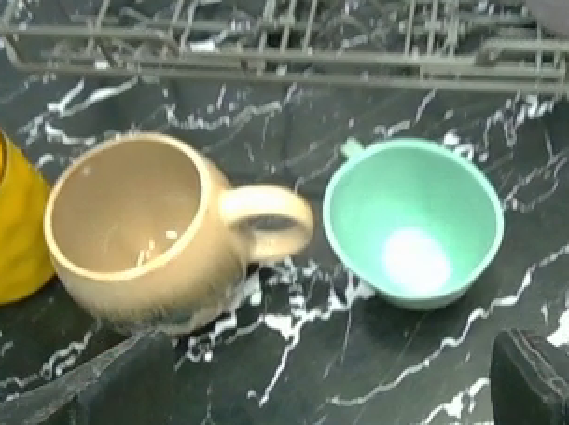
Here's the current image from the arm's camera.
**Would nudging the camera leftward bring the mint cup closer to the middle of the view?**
no

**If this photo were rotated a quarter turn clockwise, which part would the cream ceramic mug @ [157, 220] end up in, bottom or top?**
top

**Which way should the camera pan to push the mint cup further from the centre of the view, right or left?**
left

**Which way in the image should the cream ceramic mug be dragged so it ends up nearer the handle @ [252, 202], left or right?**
right

